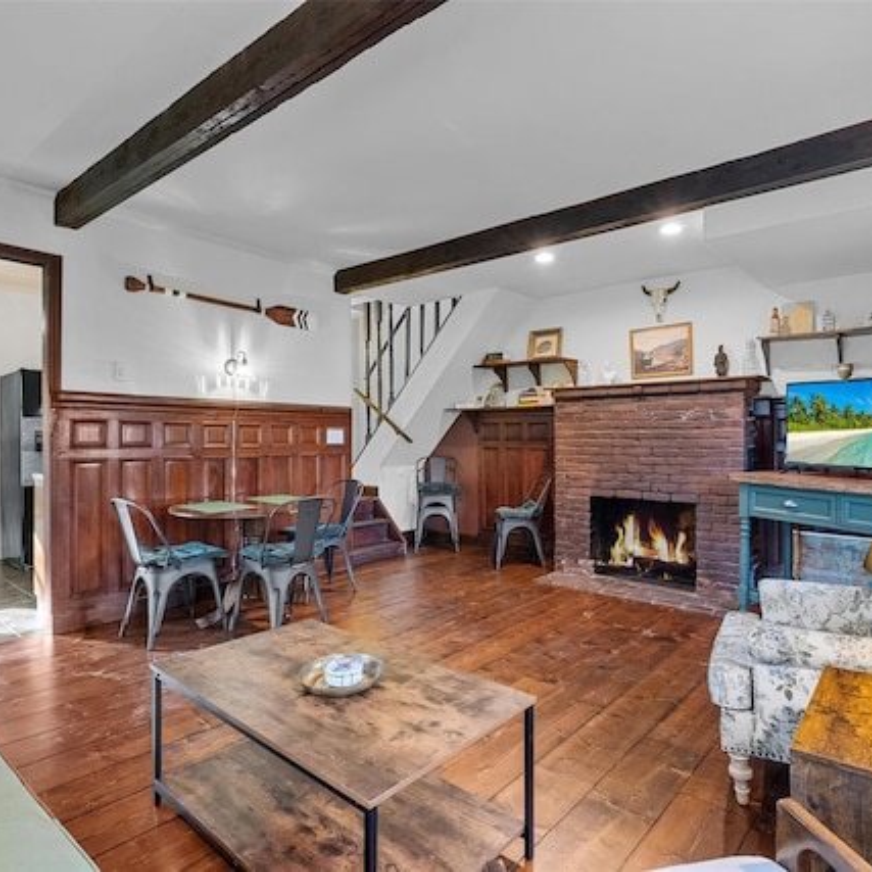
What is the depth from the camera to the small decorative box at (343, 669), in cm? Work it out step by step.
Opposite edges: (322, 670), (364, 670)
True size across the view ≈ 12.8 cm
Size in pixels = 364 − 322 = 42 px
Focal length ≈ 610 px
Distance from the camera = focal length × true size / size in pixels = 610 × 12.8 / 42 = 185.9 cm
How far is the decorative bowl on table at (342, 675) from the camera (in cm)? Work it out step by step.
Opposite edges: (301, 675), (381, 675)
True size across the view ≈ 24.2 cm
Size in pixels = 381 − 301 = 80 px
Distance from the camera = focal length × true size / size in pixels = 610 × 24.2 / 80 = 184.5 cm
